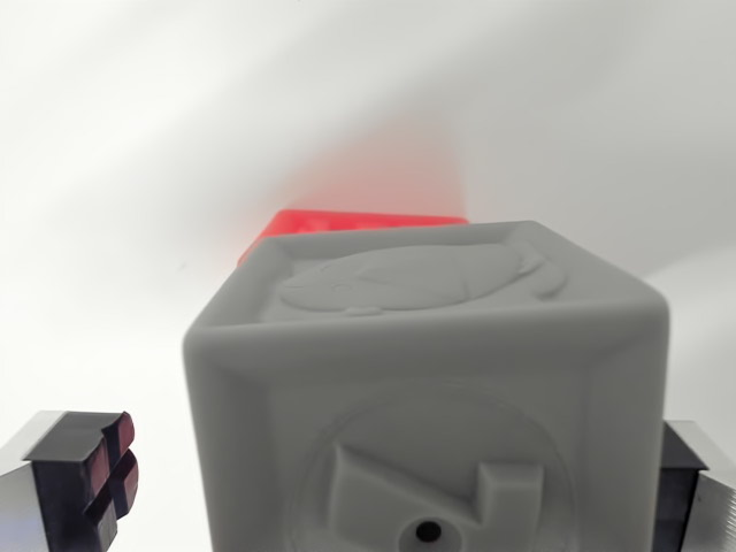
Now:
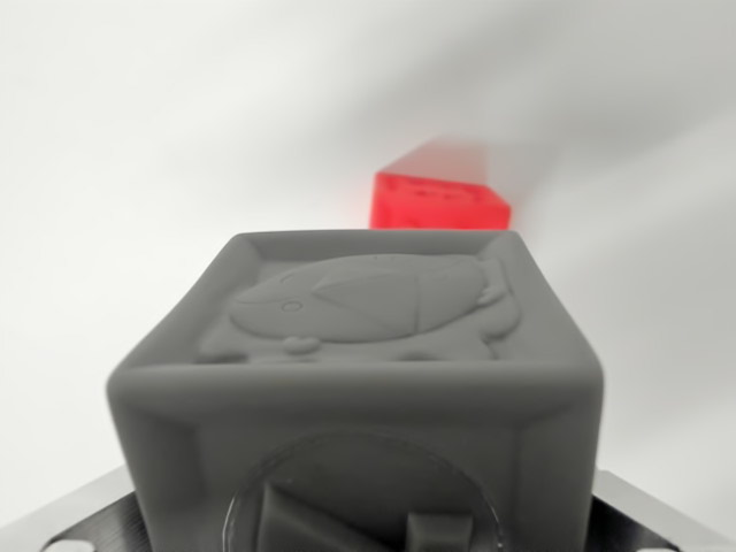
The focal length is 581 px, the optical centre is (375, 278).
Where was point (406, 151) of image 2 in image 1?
[326, 171]
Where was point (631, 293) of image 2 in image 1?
[708, 378]
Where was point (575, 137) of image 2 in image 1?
[607, 133]
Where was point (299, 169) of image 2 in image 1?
[152, 211]
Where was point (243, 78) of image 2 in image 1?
[38, 66]
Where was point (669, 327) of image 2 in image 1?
out of view
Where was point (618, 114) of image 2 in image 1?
[679, 90]
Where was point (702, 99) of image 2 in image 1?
out of view
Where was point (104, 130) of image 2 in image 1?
out of view
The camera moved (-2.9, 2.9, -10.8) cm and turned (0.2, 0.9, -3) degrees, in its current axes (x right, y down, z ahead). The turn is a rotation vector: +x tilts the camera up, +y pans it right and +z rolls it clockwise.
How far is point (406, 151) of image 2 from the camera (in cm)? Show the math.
Match in image 1: (326, 171)
Lens distortion: small
With the camera's turn undone = (326, 171) rotated by (-0.2, -0.9, 3) degrees = (322, 170)
Parallax in x = 322 - 406 = -84 px
Pixels from centre = 322 - 375 = -53 px
Depth = (focal length · move right - pixels from centre · move ahead) / parallax = (581 · (-2.9) - (-53) · (-10.8)) / (-84) = (-1684.9 - 572.4) / (-84) = -2257.3 / (-84) = 26.9 cm
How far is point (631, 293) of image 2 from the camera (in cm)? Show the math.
Match in image 1: (708, 378)
Lens distortion: small
With the camera's turn undone = (708, 378) rotated by (-0.2, -0.9, 3) degrees = (691, 396)
Parallax in y = 396 - 293 = 103 px
Pixels from centre = 396 - 278 = 118 px
Depth = (focal length · move down - pixels from centre · move ahead) / parallax = (581 · 2.9 - 118 · (-10.8)) / 103 = (1684.9 - (-1274.4)) / 103 = 2959.3 / 103 = 28.7 cm
